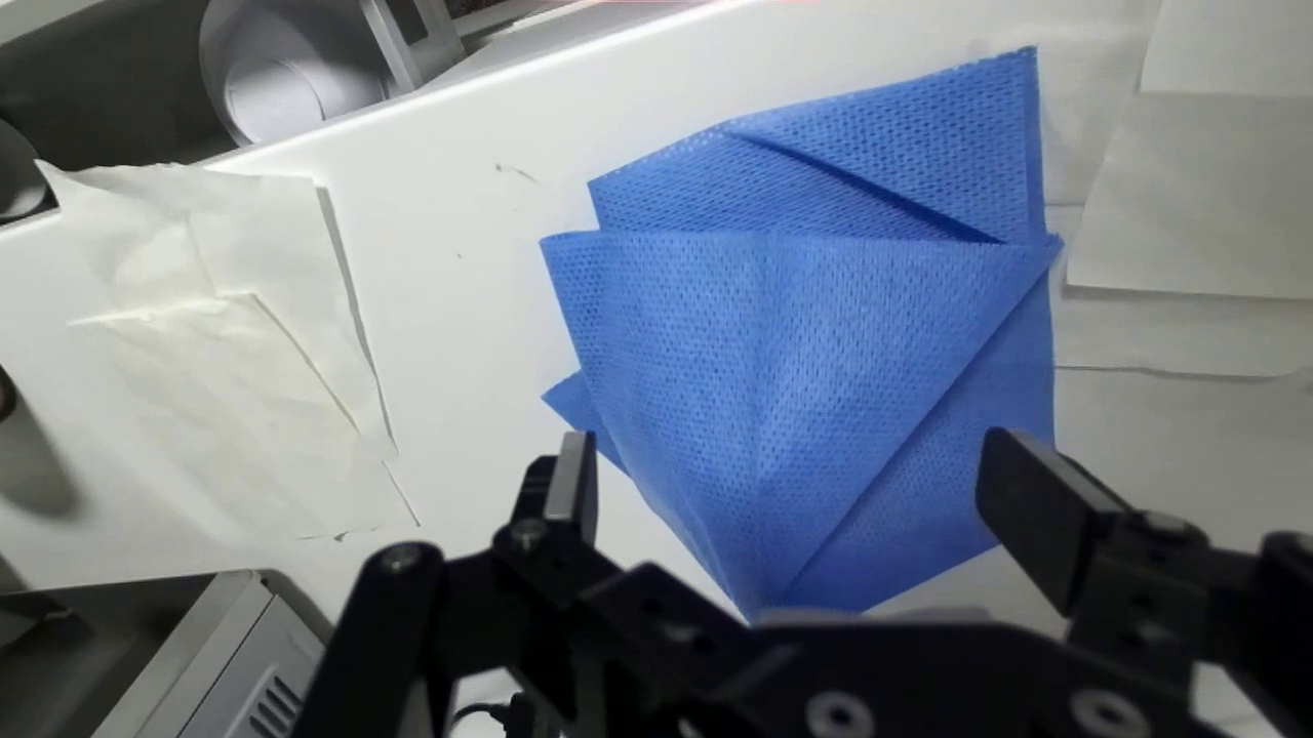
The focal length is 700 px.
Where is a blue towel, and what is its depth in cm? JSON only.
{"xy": [804, 295], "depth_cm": 29.7}
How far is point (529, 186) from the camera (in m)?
0.336
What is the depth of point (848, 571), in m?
0.335
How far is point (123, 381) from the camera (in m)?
0.449
